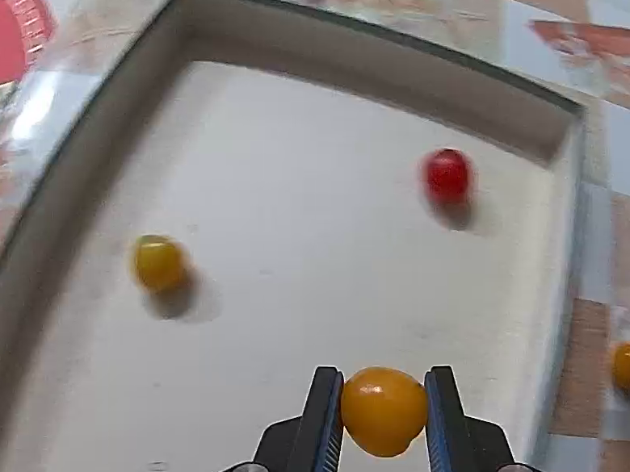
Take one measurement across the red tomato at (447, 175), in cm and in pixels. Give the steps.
Real size ≈ 2.3 cm
Opposite edges: (447, 148), (447, 203)
Size in pixels = 203 − 148 = 55 px
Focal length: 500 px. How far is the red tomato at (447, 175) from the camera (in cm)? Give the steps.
Depth = focal length × real size ÷ size in pixels = 500 × 2.3 ÷ 55 = 20.9 cm
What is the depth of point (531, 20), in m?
0.282
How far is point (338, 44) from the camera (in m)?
0.226
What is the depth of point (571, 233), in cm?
19.1
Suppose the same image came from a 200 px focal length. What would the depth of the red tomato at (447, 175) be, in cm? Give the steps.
Depth = focal length × real size ÷ size in pixels = 200 × 2.3 ÷ 55 = 8.4 cm
